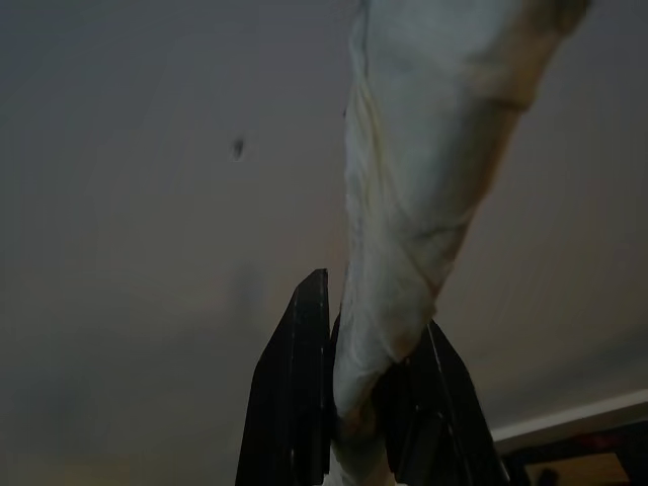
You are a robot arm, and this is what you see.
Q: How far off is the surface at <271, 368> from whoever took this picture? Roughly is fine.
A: approx. 3 inches
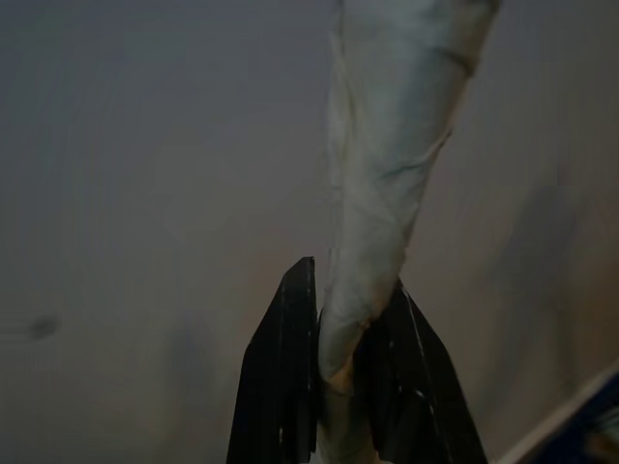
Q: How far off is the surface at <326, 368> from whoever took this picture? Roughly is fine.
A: approx. 3 inches
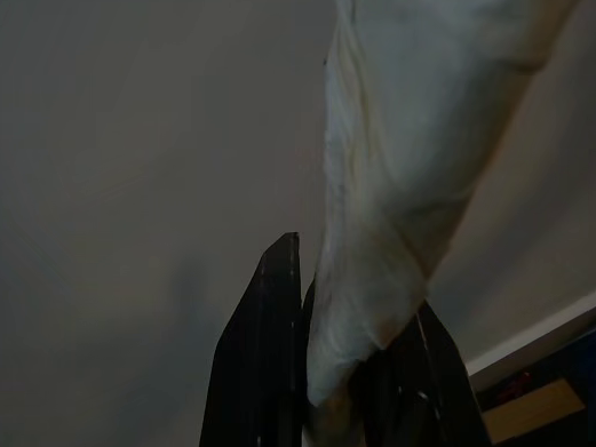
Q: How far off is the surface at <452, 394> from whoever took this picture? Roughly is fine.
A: approx. 3 inches
